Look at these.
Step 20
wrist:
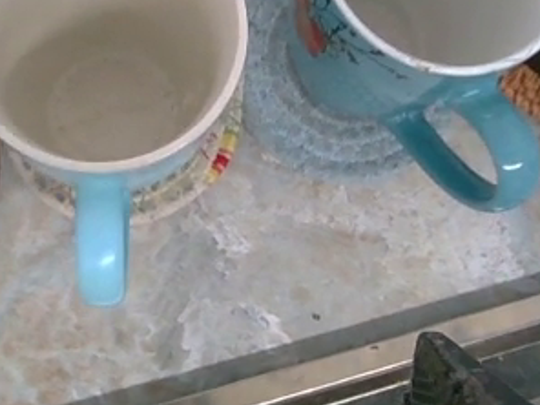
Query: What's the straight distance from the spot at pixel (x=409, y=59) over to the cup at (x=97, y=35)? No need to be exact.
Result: Approx. 140 millimeters
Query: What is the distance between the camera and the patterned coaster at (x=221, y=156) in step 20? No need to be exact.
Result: Approx. 293 millimeters
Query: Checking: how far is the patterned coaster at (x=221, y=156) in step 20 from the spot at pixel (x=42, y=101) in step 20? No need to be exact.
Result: Approx. 77 millimeters
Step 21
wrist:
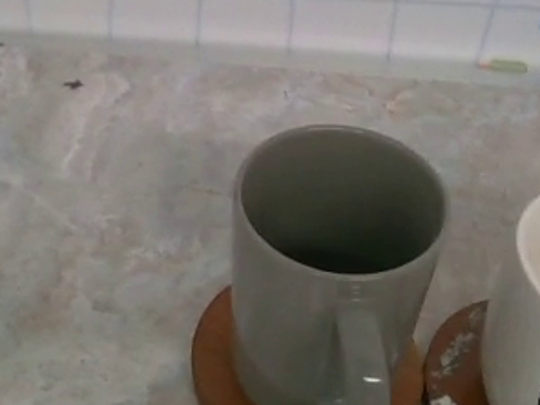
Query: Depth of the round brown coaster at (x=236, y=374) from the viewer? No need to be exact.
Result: Approx. 346 millimeters
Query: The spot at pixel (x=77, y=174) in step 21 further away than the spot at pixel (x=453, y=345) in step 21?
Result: Yes
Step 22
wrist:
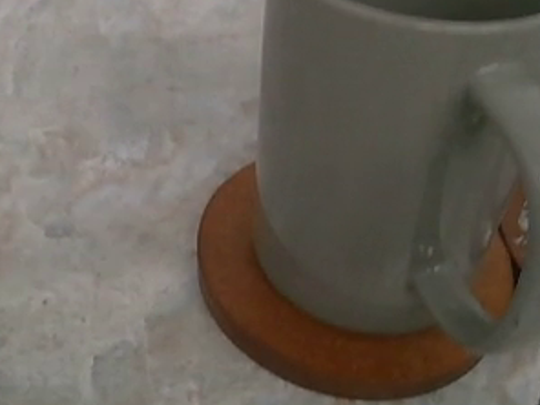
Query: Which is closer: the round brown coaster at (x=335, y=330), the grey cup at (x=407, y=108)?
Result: The grey cup
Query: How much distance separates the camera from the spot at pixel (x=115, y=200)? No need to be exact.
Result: Approx. 287 millimeters
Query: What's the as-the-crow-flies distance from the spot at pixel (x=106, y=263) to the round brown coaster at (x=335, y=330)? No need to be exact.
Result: Approx. 87 millimeters
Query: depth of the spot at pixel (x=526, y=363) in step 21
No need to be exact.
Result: Approx. 286 millimeters
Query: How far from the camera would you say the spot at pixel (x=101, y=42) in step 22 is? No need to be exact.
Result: Approx. 368 millimeters
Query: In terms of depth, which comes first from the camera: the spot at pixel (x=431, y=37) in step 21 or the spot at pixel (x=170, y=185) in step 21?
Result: The spot at pixel (x=170, y=185) in step 21
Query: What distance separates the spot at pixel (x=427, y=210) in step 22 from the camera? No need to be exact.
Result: Approx. 193 millimeters
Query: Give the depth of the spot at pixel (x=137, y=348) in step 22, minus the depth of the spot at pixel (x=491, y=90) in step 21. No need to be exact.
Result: -292 millimeters
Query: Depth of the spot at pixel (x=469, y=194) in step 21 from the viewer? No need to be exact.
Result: Approx. 457 millimeters
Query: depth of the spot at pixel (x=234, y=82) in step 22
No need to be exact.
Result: Approx. 349 millimeters
